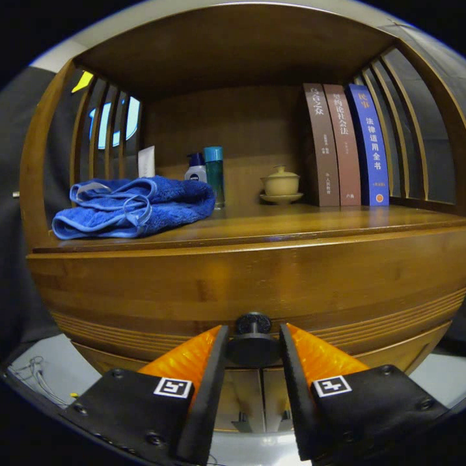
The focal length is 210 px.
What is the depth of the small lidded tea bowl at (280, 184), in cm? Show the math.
Real size ≈ 6.8 cm
Edge pixels: (263, 185), (299, 185)
Size in pixels = 299 - 263 = 36 px
Depth = focal length × real size / size in pixels = 210 × 6.8 / 36 = 39.7 cm
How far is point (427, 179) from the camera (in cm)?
23.0
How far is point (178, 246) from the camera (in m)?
0.151
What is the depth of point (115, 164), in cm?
33.5
